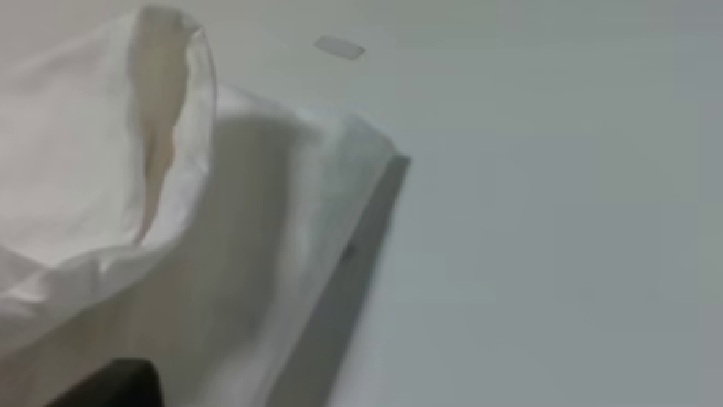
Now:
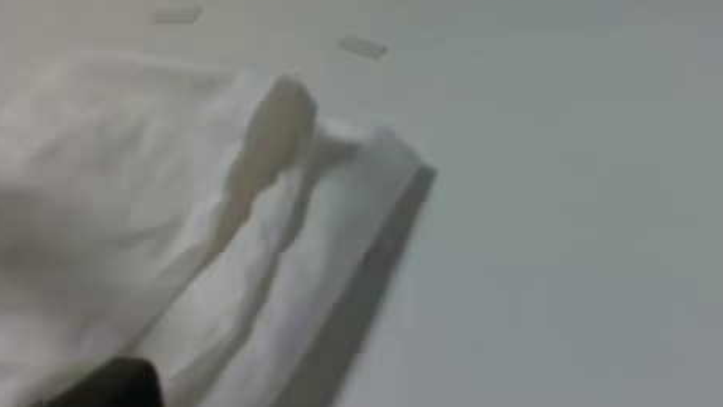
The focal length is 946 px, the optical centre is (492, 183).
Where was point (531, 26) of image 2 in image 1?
[509, 27]
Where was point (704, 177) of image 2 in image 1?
[680, 179]
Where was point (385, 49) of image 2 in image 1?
[362, 50]
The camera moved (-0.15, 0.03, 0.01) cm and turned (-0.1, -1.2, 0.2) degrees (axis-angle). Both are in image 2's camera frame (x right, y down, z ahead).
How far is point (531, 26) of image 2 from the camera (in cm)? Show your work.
Same point in image 1: (509, 27)
Lens distortion: small
Corrected for the turn = (509, 27) rotated by (0.1, 1.2, -0.2) degrees = (528, 25)
Shift in x = 528 - 531 = -3 px, too small to triangulate
Depth ≈ 53.4 cm
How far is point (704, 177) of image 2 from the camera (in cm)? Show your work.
Same point in image 1: (680, 179)
Lens distortion: small
Corrected for the turn = (680, 179) rotated by (0.1, 1.2, -0.2) degrees = (701, 177)
Shift in x = 701 - 704 = -3 px, too small to triangulate
Depth ≈ 44.5 cm
